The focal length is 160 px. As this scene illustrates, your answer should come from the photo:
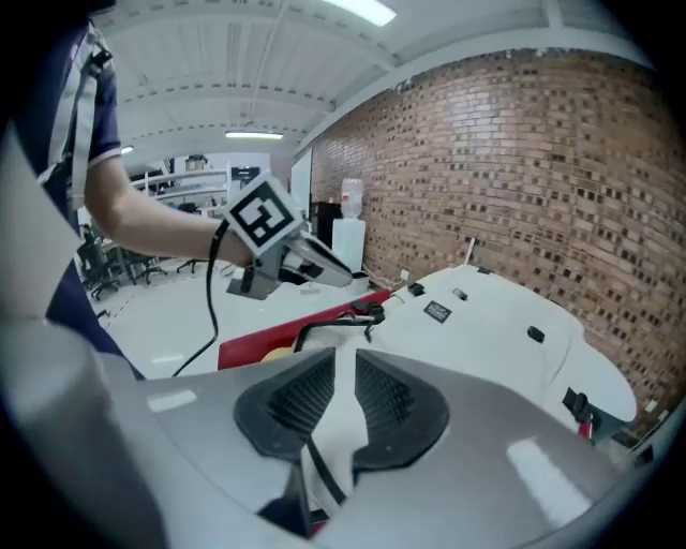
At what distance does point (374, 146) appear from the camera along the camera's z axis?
5.288 ft

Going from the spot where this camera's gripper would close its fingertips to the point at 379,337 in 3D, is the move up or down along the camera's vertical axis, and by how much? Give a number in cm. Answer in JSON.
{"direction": "down", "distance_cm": 6.3}

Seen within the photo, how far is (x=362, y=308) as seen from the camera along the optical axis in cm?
37.3

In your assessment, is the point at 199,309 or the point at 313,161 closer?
the point at 199,309

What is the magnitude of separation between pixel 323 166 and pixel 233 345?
319.6 centimetres

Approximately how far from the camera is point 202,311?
1343 millimetres

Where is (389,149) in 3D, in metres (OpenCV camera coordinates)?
(0.460, -1.287, 1.462)

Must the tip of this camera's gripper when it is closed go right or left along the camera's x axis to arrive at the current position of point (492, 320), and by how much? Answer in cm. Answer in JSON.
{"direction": "right", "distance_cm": 24.2}

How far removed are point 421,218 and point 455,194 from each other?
36.1 cm

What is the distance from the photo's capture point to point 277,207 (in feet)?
0.489

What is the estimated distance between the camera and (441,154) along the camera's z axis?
104.7cm

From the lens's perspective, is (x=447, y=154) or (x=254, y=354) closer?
(x=254, y=354)

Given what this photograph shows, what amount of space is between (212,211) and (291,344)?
4.289 meters

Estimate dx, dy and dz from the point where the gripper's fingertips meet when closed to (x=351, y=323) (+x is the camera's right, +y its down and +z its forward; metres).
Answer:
(0.016, 0.049, 0.193)

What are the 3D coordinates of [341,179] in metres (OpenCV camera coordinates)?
(-0.079, -1.389, 2.290)

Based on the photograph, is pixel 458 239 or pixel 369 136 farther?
pixel 369 136

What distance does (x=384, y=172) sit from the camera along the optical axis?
1.593 meters

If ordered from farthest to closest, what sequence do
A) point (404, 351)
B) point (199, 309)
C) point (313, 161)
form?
point (313, 161)
point (199, 309)
point (404, 351)

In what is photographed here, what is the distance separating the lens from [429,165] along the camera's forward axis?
1163 mm

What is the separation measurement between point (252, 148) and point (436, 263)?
5030 millimetres

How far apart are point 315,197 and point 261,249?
334.1 centimetres

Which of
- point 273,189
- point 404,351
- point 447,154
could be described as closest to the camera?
point 273,189

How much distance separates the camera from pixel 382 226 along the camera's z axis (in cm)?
179.1

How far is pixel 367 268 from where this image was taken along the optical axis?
84.68 inches

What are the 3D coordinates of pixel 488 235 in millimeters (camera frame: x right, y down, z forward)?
(996, -243, 908)

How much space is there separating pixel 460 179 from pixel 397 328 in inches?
52.04

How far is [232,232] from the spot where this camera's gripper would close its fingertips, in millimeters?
176
